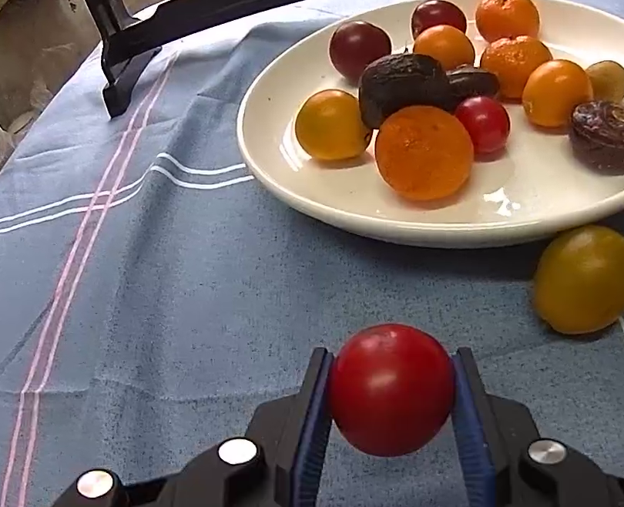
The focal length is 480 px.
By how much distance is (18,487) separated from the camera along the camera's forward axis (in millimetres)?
171

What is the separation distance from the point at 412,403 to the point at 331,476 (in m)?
0.066

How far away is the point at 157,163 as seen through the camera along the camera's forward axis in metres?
0.275

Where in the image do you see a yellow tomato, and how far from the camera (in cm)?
(586, 279), 13.7 cm

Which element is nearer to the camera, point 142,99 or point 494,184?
point 494,184

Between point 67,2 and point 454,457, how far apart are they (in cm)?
135.0

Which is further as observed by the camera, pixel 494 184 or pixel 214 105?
pixel 214 105

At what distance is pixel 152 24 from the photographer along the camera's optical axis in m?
0.420

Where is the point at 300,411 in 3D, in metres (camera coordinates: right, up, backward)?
(-0.003, -0.032, -0.094)

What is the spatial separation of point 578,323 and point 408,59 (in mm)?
132

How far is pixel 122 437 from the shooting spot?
0.174m

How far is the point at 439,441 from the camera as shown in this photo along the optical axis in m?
0.144

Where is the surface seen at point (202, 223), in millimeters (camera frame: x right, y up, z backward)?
(-60, 16, -253)

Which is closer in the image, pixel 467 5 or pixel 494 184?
pixel 494 184

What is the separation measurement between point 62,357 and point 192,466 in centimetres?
17.5

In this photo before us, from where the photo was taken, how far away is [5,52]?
1086 millimetres

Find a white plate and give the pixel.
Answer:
(551, 209)

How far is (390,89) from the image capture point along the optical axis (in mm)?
199

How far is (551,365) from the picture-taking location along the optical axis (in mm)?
150
